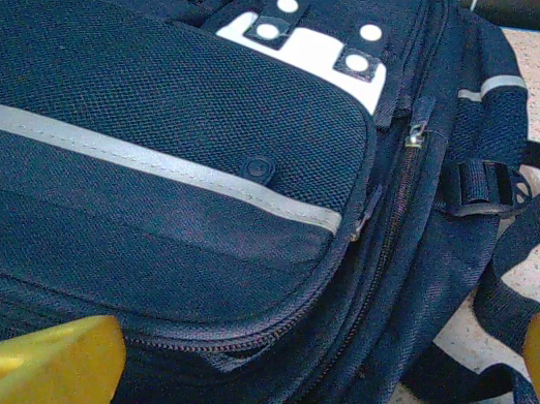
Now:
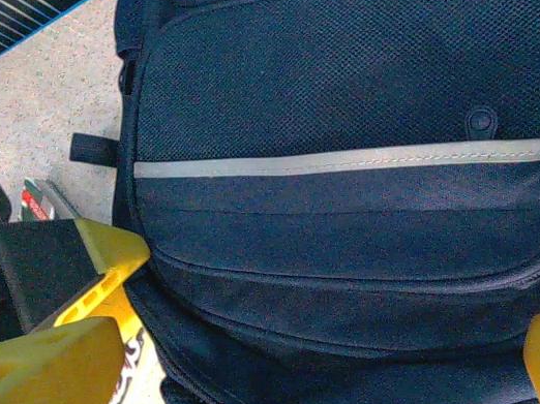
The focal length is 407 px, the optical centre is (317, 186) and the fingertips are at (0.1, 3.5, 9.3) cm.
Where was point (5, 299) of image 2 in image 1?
out of view
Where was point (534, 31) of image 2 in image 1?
[334, 132]
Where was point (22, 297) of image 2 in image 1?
out of view
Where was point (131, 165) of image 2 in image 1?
out of view
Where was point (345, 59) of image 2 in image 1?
[157, 73]
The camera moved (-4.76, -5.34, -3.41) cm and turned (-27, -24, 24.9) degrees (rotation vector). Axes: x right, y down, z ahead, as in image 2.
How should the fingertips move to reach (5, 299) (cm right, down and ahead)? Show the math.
In image 1: out of view, so can't triangulate
Depth ≈ 17.7 cm
Right of the camera ≈ -13.8 cm
Down from the camera ≈ 5.0 cm
From the fingertips = (right, down, depth) - fingertips = (-13.8, 5.0, 17.7) - (0.1, 3.5, 9.3) = (-13.9, 1.5, 8.4) cm
Between the fingers? no
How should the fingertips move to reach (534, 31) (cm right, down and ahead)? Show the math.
In image 1: (334, 132)
Lens distortion: small
Corrected for the turn = (334, 132) rotated by (27, 24, -24.9) degrees = (454, -159)
Shift in y = -159 - 31 = -190 px
Pixels from centre = -159 - 186 = -345 px
Depth = (focal length × move down - pixels from centre × move ahead) / shift = (407 × (-5.34) - (-345) × (-3.41)) / (-190) = (-2173.38 - 1176.45) / (-190) = -3349.83 / (-190) = 17.6 cm
Right of the camera ≈ 9.5 cm
Down from the camera ≈ -6.8 cm
From the fingertips = (right, down, depth) - fingertips = (9.5, -6.8, 17.6) - (0.1, 3.5, 9.3) = (9.4, -10.3, 8.3) cm
Between the fingers? no
